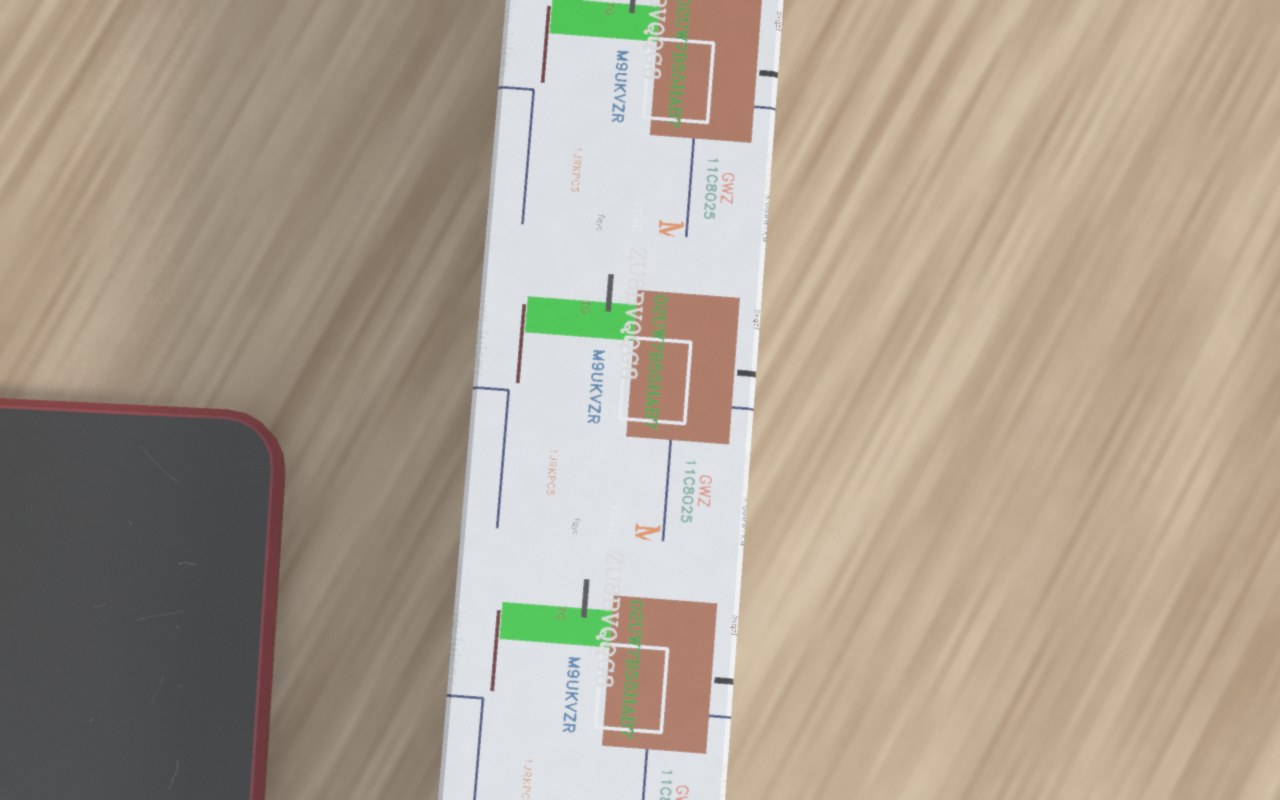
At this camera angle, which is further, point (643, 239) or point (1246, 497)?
point (1246, 497)

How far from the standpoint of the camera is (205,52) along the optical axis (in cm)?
57.9

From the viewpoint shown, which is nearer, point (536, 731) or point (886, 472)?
point (536, 731)

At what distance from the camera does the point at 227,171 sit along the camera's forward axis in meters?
0.576

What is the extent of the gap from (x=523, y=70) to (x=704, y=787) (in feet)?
0.408

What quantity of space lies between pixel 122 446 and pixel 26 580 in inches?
1.14

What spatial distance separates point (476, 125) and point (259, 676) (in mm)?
108

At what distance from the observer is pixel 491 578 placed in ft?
1.717

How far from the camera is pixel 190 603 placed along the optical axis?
1.829ft

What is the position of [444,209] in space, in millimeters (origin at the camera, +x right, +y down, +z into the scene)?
(-36, -35, 575)

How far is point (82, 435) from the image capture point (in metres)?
0.561

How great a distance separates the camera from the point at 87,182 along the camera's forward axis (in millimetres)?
575

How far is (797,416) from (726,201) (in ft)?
0.181

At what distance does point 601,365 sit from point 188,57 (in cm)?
10.8

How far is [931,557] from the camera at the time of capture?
0.568 meters

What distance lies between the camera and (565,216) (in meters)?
0.531

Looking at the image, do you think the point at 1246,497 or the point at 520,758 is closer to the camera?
the point at 520,758

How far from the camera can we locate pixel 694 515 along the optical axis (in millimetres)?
525

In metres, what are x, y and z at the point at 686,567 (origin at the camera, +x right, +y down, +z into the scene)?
(0.008, 0.028, 0.524)

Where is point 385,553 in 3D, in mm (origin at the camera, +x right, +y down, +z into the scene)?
(-46, 28, 567)

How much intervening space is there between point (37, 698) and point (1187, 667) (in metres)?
0.205
